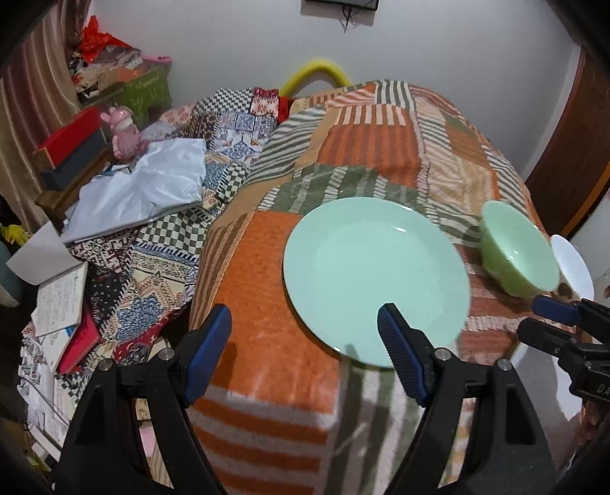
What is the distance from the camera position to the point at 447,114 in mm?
482

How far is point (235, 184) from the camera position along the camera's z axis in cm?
52.0

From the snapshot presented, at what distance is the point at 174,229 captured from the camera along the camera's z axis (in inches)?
16.06

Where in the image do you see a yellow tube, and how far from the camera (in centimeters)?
(316, 72), 111.9 centimeters

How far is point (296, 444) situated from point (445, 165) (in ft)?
1.501

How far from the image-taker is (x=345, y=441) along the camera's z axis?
0.118 metres

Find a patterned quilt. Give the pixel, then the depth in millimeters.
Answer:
[160, 259], 389 millimeters

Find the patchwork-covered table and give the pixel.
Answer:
(255,274)

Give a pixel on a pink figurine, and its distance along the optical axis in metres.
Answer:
(124,131), 0.526 metres

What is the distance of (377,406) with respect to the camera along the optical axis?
13.4 cm

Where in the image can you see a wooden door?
[572,152]

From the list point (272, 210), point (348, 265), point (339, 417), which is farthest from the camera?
point (272, 210)

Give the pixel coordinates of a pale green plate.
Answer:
[376, 280]

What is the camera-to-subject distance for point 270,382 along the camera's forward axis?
0.141m

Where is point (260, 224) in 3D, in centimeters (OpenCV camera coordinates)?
(-4.8, -2.3, 24.2)

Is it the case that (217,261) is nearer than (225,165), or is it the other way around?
(217,261)

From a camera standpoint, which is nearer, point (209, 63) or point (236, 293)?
point (236, 293)

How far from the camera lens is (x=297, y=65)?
3.589 feet

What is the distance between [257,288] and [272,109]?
0.773 m

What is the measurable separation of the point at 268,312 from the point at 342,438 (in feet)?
0.370

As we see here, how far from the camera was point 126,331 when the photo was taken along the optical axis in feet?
1.060

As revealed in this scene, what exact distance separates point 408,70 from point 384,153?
1291 mm

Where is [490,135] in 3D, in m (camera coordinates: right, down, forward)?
(1.505, -0.902, 1.295)
